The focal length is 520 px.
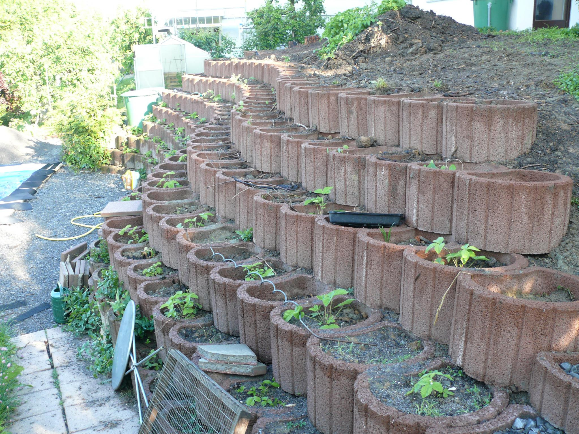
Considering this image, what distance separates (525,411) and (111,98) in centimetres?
2006

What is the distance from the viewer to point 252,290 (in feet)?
13.3

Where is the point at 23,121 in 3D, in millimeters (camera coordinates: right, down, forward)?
(-11302, -4074, 22141)

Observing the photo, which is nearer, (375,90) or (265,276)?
(265,276)

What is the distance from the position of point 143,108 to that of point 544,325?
1439 centimetres

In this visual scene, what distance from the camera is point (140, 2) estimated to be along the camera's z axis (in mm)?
29641

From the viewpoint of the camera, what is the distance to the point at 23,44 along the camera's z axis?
19234mm

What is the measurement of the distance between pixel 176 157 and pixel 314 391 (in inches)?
225

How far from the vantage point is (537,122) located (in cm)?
423

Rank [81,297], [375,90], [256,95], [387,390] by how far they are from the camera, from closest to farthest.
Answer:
[387,390]
[375,90]
[81,297]
[256,95]

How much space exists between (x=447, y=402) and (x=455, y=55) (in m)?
5.77

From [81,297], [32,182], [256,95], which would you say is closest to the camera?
[81,297]

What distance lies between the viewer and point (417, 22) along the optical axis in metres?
8.80

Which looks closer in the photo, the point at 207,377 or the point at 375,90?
the point at 207,377

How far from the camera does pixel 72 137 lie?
48.4ft

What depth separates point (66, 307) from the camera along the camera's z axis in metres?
6.54

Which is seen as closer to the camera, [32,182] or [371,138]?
[371,138]

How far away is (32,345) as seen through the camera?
588cm

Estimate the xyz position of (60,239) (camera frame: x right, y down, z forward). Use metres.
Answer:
(-4.12, 0.41, 9.37)

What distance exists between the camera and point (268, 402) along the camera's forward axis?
338 centimetres

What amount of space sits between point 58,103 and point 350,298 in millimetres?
14577

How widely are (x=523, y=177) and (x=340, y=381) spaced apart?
1.95m

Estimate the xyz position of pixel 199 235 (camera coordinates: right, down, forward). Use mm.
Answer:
(-920, 193, 5305)
